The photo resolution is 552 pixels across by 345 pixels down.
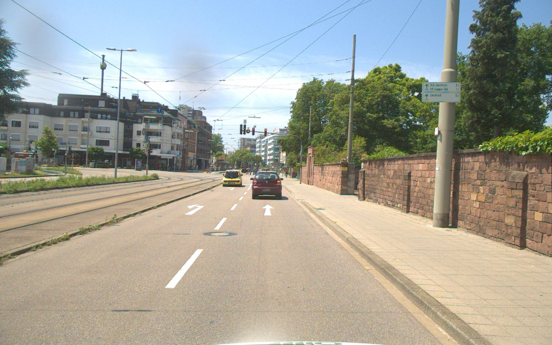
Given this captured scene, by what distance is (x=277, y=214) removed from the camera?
1557cm

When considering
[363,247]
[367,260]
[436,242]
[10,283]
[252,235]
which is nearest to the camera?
[10,283]

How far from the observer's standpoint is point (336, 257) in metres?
7.99

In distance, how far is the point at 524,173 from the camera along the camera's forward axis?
356 inches

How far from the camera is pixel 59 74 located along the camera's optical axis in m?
23.7

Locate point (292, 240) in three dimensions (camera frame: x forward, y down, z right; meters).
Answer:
(9.96, 1.44, 0.26)

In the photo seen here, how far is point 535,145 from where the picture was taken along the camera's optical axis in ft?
28.2

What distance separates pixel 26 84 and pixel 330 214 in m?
52.8

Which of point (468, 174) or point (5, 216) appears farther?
point (5, 216)

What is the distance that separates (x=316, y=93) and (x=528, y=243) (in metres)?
56.8

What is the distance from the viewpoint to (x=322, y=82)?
215 feet

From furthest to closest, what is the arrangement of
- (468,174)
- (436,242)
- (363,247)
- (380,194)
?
(380,194), (468,174), (436,242), (363,247)

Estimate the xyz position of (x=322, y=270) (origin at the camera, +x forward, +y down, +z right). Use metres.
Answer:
(7.01, 1.45, 0.63)

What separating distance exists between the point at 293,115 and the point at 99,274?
60355 mm

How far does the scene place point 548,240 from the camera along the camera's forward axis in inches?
329

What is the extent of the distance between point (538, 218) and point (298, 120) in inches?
2276

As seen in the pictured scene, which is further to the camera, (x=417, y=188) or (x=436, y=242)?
(x=417, y=188)

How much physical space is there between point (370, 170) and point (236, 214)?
9234mm

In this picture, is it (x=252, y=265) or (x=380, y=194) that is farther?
(x=380, y=194)

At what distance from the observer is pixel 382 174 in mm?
20342

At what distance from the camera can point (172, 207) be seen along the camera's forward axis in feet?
60.5

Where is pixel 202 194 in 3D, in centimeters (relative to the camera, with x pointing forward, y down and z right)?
(2821, 143, -475)

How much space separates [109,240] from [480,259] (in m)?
7.07
